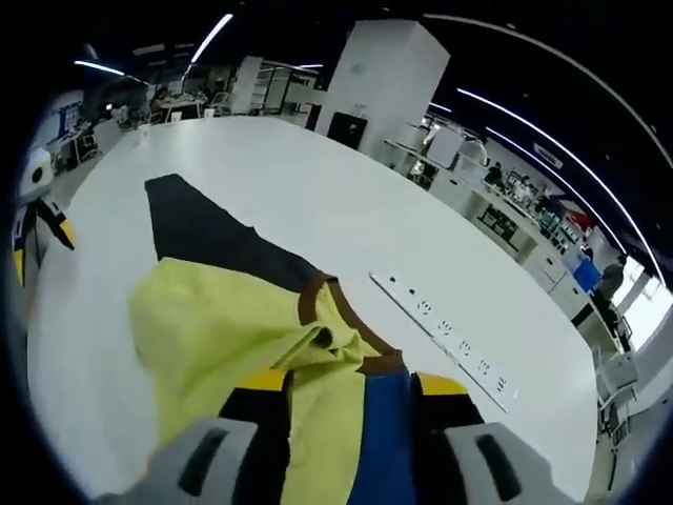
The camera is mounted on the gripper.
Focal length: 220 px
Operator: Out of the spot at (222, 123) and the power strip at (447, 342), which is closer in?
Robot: power strip at (447, 342)
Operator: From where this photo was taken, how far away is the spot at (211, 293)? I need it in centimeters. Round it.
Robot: 20
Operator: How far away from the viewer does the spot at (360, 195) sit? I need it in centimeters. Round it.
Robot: 54
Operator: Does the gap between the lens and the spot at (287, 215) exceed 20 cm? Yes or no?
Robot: Yes
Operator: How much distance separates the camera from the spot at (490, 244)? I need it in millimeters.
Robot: 653
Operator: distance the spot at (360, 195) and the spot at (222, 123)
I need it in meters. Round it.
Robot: 1.04
